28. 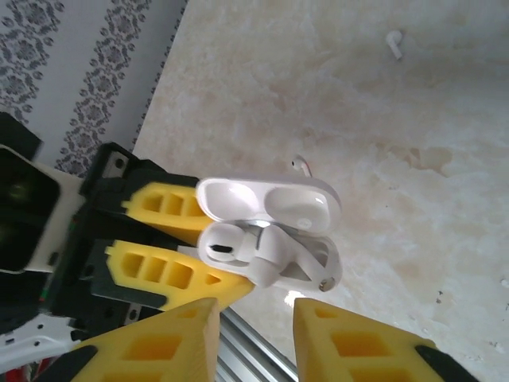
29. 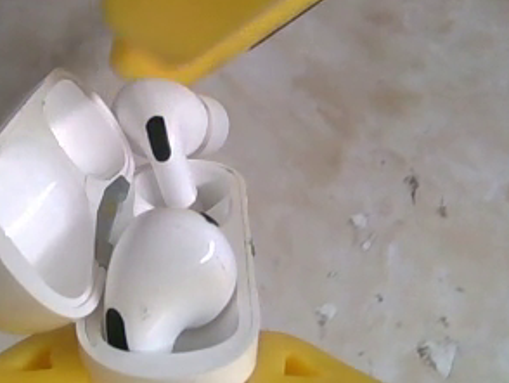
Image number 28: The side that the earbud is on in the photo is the right.
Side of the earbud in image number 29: left.
